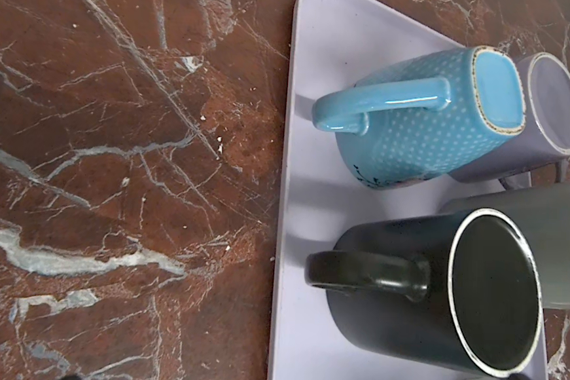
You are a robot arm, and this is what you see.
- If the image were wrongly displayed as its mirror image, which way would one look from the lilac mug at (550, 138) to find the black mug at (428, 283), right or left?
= right
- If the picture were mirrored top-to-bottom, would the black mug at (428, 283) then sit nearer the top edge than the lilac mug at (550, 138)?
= yes
